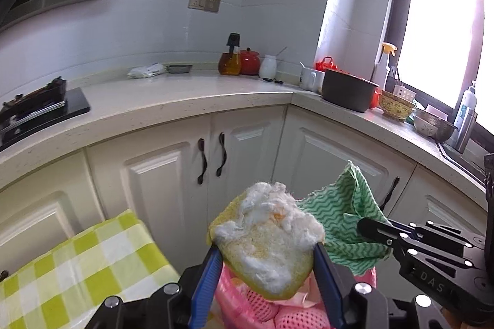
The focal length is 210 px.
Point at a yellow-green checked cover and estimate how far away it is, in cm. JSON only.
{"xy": [98, 268], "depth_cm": 25.4}
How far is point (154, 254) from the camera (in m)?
0.311
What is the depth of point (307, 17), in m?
0.654
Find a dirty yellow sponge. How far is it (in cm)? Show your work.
Location: (265, 239)
Opposite edges: (232, 200), (306, 278)
Span in the image = √((306 − 232)² + (278 − 200)²) = 108 px
Actual span ≈ 6.2 cm
Distance = focal length × actual span ÷ span in the image = 210 × 6.2 ÷ 108 = 12.1 cm
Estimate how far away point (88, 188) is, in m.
0.296
